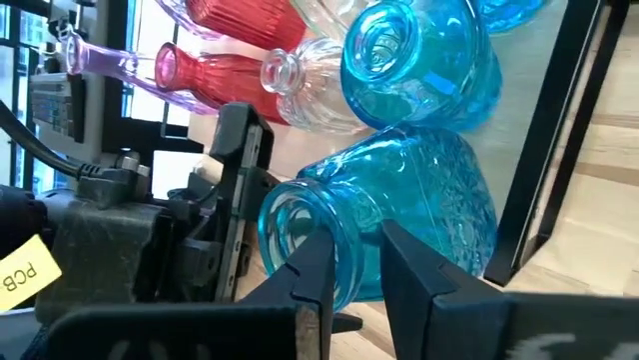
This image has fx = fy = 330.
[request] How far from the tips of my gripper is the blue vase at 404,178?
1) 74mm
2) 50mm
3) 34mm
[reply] 3
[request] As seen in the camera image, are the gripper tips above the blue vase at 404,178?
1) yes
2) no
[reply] 2
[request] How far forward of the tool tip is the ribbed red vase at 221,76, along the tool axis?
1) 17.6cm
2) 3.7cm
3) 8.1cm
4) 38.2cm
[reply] 1
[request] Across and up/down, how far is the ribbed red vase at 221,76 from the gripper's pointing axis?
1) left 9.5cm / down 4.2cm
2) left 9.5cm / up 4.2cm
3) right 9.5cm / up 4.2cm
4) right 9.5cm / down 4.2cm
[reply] 2
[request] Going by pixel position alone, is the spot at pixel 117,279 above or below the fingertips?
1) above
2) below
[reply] 2
